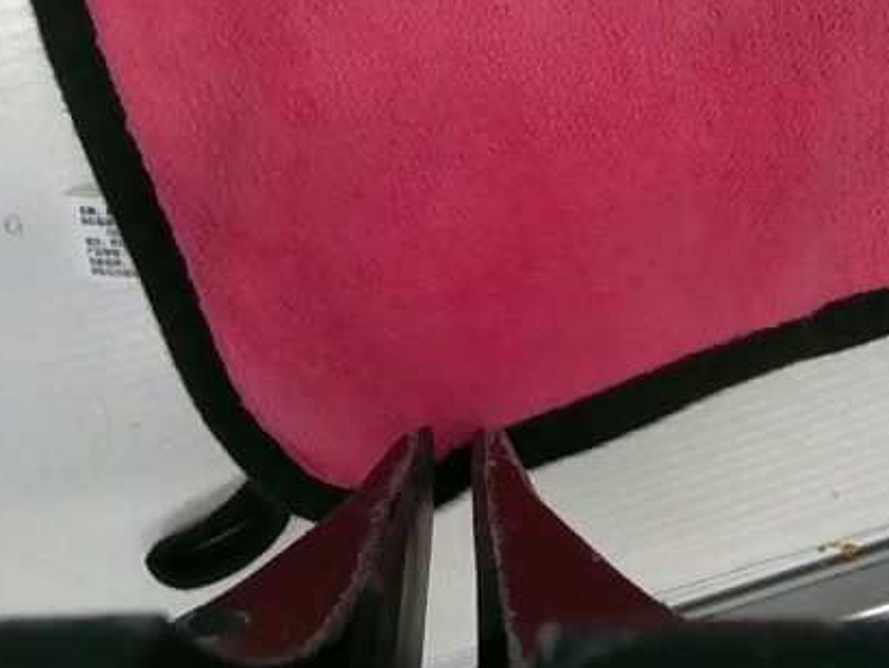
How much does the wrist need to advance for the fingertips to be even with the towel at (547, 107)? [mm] About 62 mm.
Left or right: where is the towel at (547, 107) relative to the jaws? Easy: right.
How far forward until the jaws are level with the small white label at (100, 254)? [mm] 55 mm or so.
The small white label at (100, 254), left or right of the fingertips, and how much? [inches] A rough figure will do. It's 3 in to the left.
